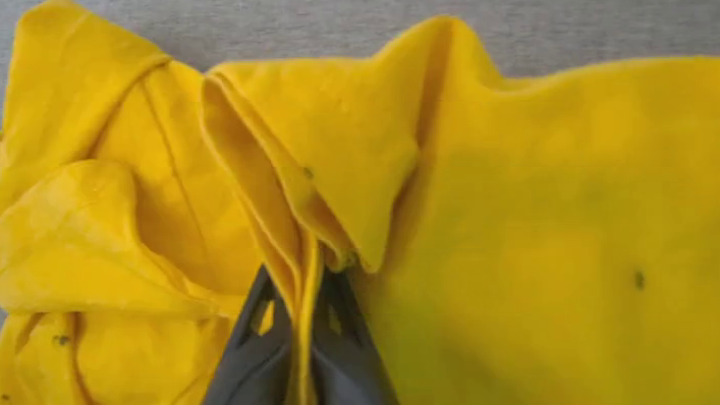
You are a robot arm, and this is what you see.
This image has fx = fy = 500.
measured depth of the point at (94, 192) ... 15.5 centimeters.
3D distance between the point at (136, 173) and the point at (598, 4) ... 15.2 centimeters.
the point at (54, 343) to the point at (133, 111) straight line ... 8.7 centimeters.
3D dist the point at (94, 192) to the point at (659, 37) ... 17.3 centimeters.
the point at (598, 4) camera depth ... 15.3 centimeters.
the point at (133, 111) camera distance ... 16.6 centimeters.
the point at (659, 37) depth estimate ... 14.6 centimeters.
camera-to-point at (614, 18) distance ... 15.0 centimeters.
